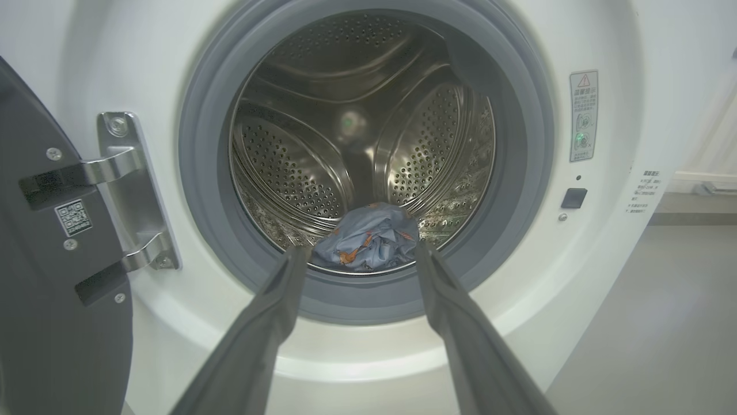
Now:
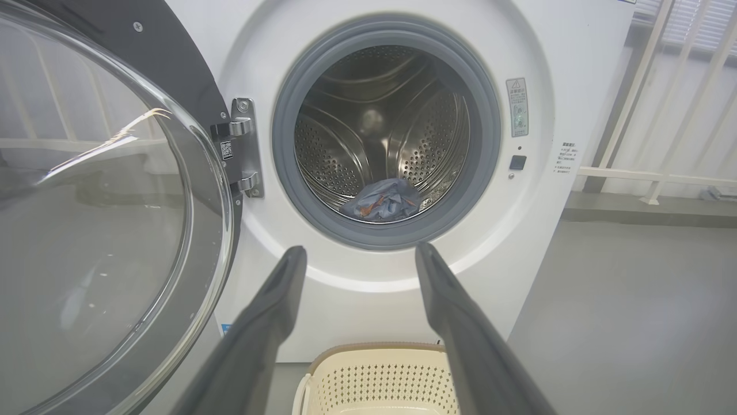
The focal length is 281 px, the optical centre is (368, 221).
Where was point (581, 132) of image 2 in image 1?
[672, 157]
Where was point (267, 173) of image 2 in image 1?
[178, 229]
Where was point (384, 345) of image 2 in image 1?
out of view
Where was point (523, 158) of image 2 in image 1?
[582, 192]
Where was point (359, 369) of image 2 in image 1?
out of view
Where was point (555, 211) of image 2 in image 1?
[618, 262]
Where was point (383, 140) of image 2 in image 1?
[368, 150]
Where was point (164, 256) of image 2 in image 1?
out of view
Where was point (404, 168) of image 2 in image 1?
[394, 182]
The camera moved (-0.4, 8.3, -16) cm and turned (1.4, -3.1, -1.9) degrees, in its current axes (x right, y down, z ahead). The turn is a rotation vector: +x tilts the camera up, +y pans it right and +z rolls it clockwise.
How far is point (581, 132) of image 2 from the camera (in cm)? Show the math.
Same point in image 1: (672, 157)
Lens distortion: too large to triangulate
Depth ≈ 40.1 cm
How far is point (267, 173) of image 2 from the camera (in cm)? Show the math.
Same point in image 1: (178, 229)
Lens distortion: small
With the camera's turn undone = (178, 229) rotated by (-1.4, 3.1, 1.9) degrees = (199, 230)
Disparity in x = 199 - 267 = -68 px
Pixels from centre = 199 - 368 = -169 px
Depth = (focal length * move right - pixels from centre * move ahead) / disparity = (281 * (-0.4) - (-169) * (-16)) / (-68) = (-112.4 - 2704) / (-68) = -2816.4 / (-68) = 41.4 cm
